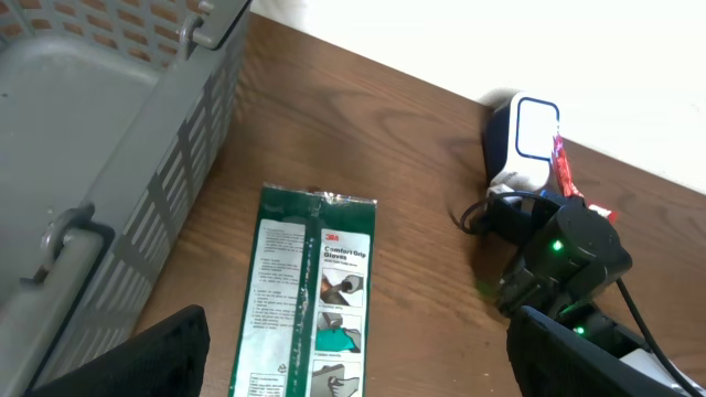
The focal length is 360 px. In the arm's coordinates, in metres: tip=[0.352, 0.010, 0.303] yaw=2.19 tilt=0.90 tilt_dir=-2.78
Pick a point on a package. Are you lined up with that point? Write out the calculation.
Package: pixel (300, 358)
Going straight down, the gripper lands at: (259, 344)
Offset right in the picture ≈ 0.043 m
Offset up in the picture ≈ -0.014 m
Picture right, in the arm's axes = (cos(yaw), sin(yaw)) = (cos(2.19), sin(2.19)) = (-0.580, 0.814)
Picture up, in the arm's axes = (-sin(yaw), cos(yaw)) = (-0.814, -0.580)
Move = offset right · picture right + offset up · picture up = 0.043 · (-0.580, 0.814) + (-0.014) · (-0.814, -0.580) = (-0.014, 0.043) m
Goal = tip + move = (0.352, 0.010) + (-0.014, 0.043) = (0.338, 0.053) m
Distance to move = √((-0.014)² + 0.043²) = 0.045 m
Lined up (within 0.02 m)? 0.045 ≥ 0.02, so no
